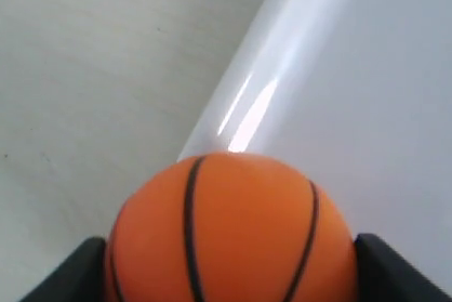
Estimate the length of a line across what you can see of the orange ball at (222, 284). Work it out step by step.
Real span ~ 4.8 cm
Opposite edges: (105, 284), (356, 284)
Span in pixels = 356 - 105 = 251 px
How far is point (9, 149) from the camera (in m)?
0.174
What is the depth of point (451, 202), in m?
0.136
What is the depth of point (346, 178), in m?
0.144
